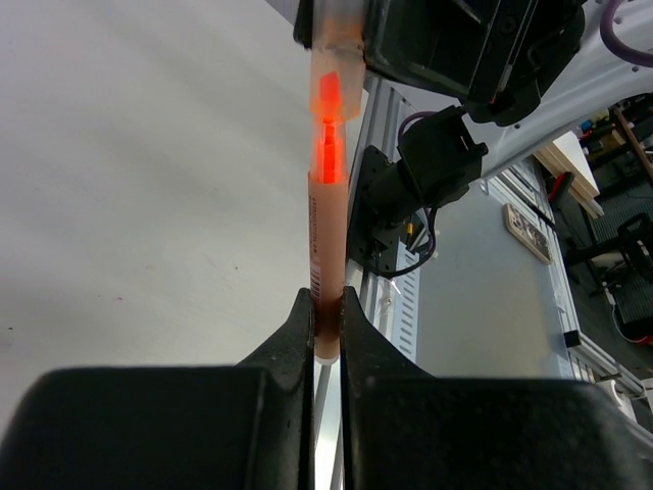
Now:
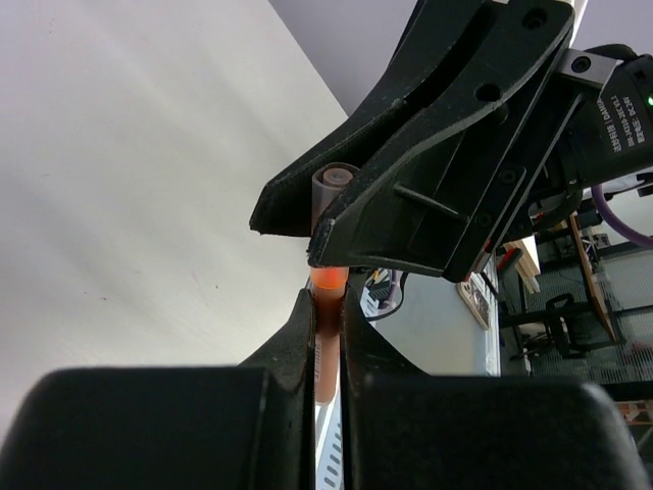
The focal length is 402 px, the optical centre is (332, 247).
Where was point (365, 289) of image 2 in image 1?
[402, 245]
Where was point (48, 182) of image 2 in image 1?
[40, 195]
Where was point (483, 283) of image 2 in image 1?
[535, 216]
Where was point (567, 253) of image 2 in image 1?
[631, 171]
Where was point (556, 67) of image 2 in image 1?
moved
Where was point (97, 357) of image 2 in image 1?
[124, 356]
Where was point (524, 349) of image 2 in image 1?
[604, 283]
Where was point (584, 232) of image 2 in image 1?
[646, 143]
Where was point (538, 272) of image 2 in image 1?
[596, 192]
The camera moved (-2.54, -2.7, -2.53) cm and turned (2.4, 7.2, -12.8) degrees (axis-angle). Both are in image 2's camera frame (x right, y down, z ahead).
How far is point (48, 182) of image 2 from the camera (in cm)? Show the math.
In image 1: (40, 195)
Lens distortion: small
Without the rotation = (40, 195) rotated by (-2.4, -7.2, 12.8) degrees = (-22, 132)
Disparity in x = -22 - 48 = -70 px
Pixels from centre = -22 - 332 = -354 px
Depth = (focal length * move right - pixels from centre * move ahead) / disparity = (402 * (-2.54) - (-354) * (-2.53)) / (-70) = (-1021.08 - 895.62) / (-70) = -1916.7 / (-70) = 27.4 cm
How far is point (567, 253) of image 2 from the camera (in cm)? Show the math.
In image 1: (631, 171)
Lens distortion: small
Without the rotation = (631, 171) rotated by (-2.4, -7.2, 12.8) degrees = (565, 251)
Disparity in x = 565 - 567 = -2 px, too small to triangulate
Estimated depth ~ 433.3 cm
